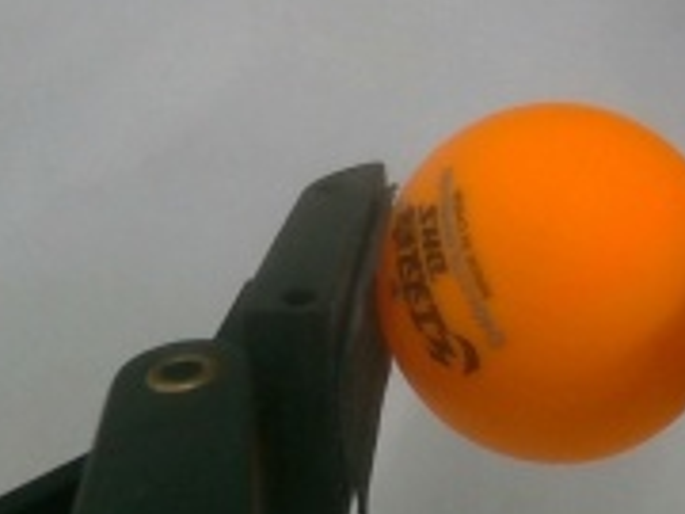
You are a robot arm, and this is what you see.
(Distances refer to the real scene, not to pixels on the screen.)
- Judging from the image, how far is the spot at pixel 321,401 from the spot at pixel 9,409? Reply in plain English.
- The distance is about 4.7 inches.
- Judging from the image, how far is the spot at pixel 648,295 from the spot at pixel 458,100? Reply in plain English.
- The distance is about 6.7 inches.
- Judging from the image, how far is the spot at pixel 17,477 from the spot at pixel 424,1? Reply in plain English.
- The distance is about 6.5 inches.
